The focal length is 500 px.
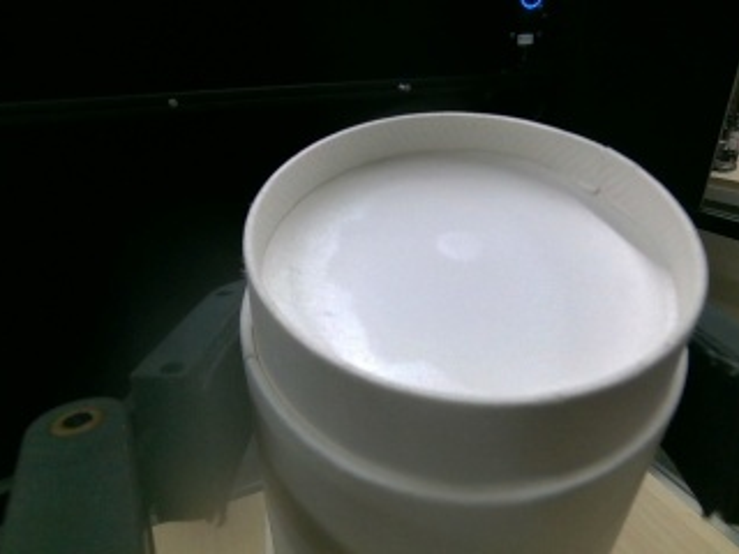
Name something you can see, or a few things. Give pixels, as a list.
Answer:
- top cup (465, 347)

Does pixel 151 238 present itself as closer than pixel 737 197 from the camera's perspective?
Yes

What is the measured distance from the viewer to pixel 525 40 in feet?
4.29

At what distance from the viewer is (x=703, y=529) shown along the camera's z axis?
46.5 cm

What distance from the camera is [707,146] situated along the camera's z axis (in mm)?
1053

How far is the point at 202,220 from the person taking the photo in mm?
1160

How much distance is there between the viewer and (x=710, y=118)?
1.04 meters

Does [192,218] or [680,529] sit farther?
[192,218]

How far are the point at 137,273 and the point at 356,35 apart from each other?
74.4 centimetres

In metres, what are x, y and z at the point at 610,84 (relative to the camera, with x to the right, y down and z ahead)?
(0.596, -0.477, 1.201)

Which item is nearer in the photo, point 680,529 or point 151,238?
point 680,529

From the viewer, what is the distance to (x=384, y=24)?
46.78 inches

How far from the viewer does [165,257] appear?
1163mm

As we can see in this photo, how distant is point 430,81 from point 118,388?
1063mm

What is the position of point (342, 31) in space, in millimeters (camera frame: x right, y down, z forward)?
(-60, -569, 1161)

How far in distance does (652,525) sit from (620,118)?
102.2 cm

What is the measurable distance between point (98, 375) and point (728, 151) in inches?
74.64

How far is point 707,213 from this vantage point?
1.04 m
